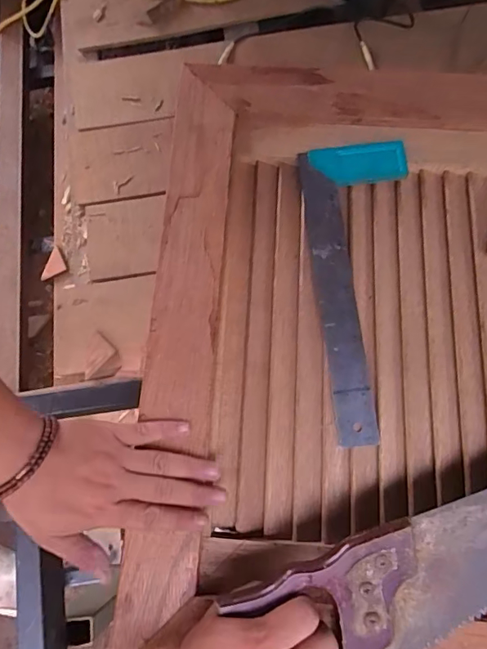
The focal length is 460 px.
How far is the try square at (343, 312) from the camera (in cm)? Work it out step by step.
Edge pixels: (340, 146), (377, 444)
Physical span ≈ 29.3 cm
Apparent span = √((377 − 340)² + (444 − 146)²) = 300 px
Depth = focal length × physical span / apparent span = 460 × 29.3 / 300 = 44.9 cm
